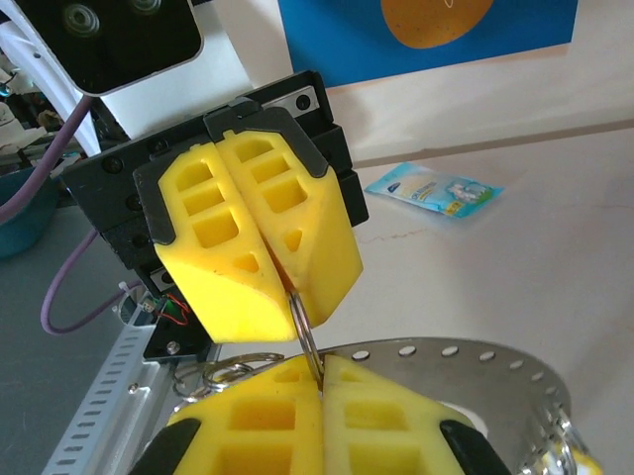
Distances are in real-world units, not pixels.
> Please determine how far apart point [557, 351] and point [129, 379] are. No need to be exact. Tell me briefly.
roughly 40 cm
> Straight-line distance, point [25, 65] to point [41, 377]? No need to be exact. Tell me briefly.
Roughly 31 cm in a straight line.
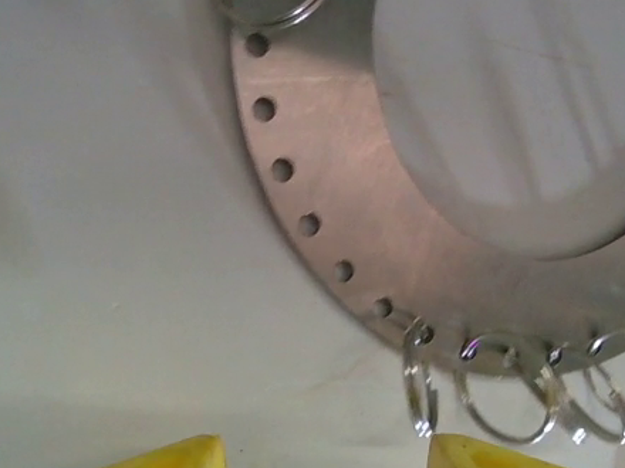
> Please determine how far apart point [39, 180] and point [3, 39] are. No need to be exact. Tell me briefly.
roughly 2 cm
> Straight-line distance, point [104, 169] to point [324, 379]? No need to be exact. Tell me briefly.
Roughly 6 cm in a straight line.
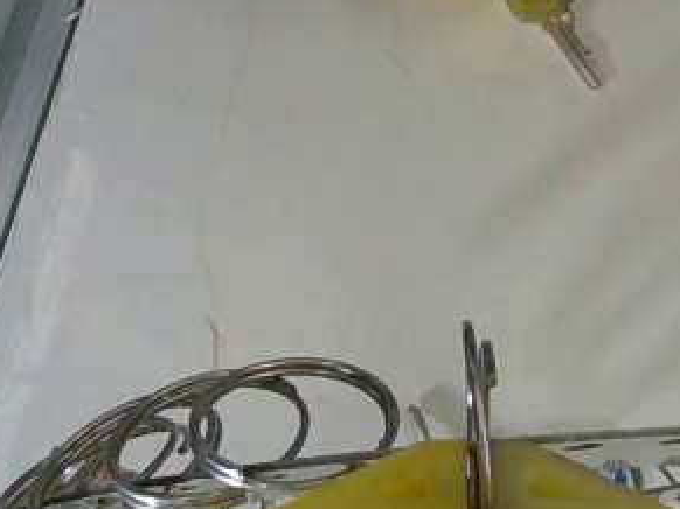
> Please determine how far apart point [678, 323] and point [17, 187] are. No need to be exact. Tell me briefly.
roughly 21 cm
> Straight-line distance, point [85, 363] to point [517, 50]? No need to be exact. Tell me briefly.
Roughly 17 cm in a straight line.
